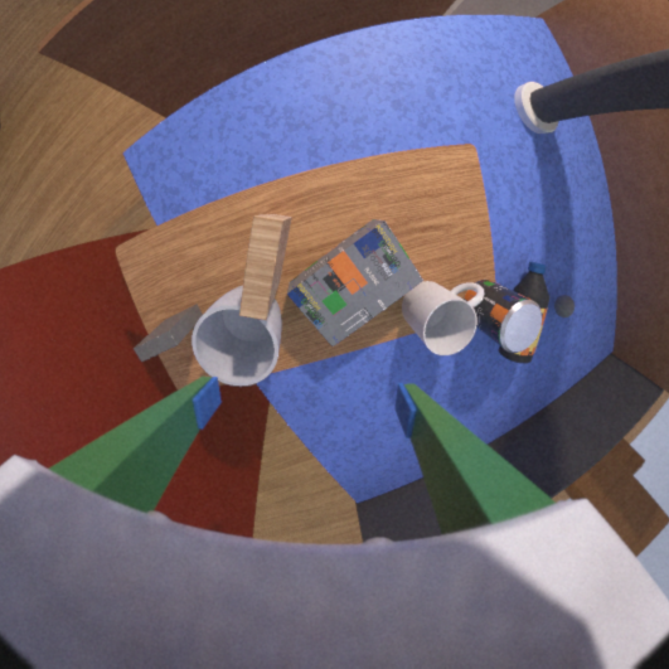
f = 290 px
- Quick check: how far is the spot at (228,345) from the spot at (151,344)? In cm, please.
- ~11 cm
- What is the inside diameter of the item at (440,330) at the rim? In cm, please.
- ~7 cm
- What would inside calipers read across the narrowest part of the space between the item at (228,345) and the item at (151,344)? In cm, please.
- ~2 cm
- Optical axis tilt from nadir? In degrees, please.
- ~25°
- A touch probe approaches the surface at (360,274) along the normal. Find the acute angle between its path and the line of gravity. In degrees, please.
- ~0°
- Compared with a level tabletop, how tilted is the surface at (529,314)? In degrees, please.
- ~0°
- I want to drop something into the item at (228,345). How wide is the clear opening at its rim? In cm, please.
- ~9 cm
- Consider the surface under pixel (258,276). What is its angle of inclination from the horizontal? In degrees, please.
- ~0°
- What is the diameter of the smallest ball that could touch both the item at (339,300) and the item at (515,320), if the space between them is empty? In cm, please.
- ~10 cm
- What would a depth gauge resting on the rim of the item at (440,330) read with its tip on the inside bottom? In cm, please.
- ~8 cm
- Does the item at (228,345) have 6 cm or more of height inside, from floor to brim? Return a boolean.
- True
